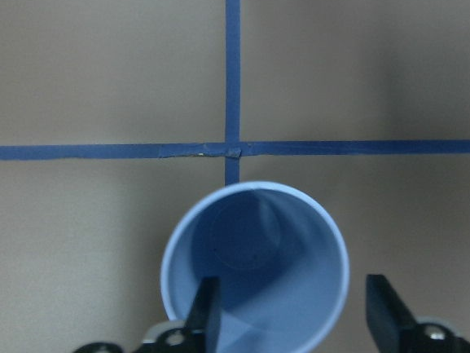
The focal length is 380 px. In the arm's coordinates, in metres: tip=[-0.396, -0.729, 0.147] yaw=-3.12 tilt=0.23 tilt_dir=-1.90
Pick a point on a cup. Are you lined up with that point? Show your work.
Cup: at (263, 236)
Spot straight below the gripper: (267, 250)
Gap right in the image ~ -0.003 m
Gap up in the image ~ 0.011 m
Image right, in the arm's axes = (cos(yaw), sin(yaw)) = (cos(-3.12), sin(-3.12)) = (-1.000, -0.022)
Image up, in the arm's axes = (-sin(yaw), cos(yaw)) = (0.022, -1.000)
Move = gap right * image right + gap up * image up = -0.003 * (-1.000, -0.022) + 0.011 * (0.022, -1.000) = (0.003, -0.011) m
Target = tip + move = (-0.396, -0.729) + (0.003, -0.011) = (-0.393, -0.740) m
Length of the move = sqrt(0.003**2 + (-0.011)**2) = 0.011 m
Lined up (within 0.02 m)? 0.011 < 0.02, so yes
